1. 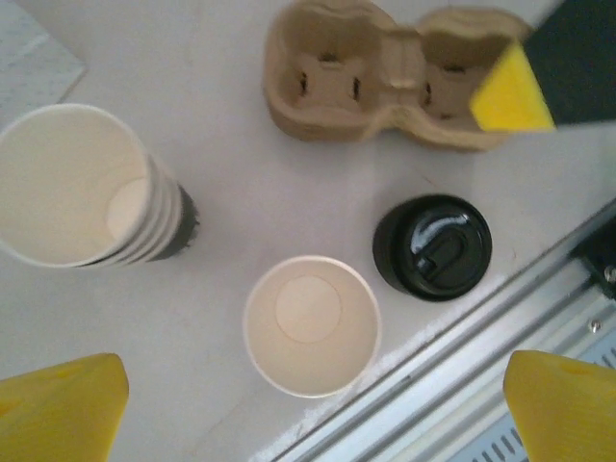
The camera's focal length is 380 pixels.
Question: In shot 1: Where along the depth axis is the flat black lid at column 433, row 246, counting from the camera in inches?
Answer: That's 11.6 inches.

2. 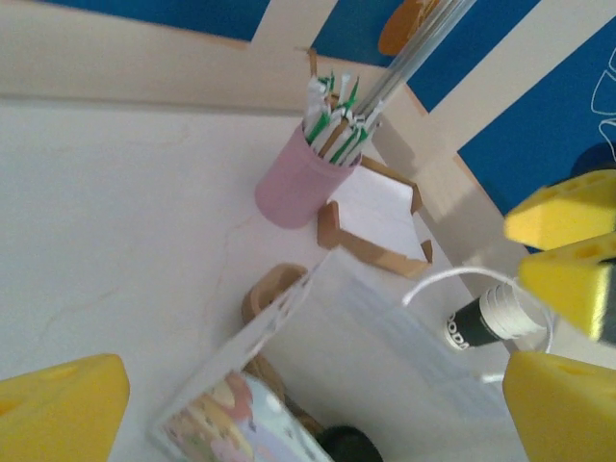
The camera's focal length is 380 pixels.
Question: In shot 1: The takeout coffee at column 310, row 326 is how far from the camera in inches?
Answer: Around 13.3 inches.

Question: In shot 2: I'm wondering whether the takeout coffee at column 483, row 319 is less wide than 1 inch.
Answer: No

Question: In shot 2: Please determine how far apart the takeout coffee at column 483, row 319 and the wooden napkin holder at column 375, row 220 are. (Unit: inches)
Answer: Approximately 9.7 inches.

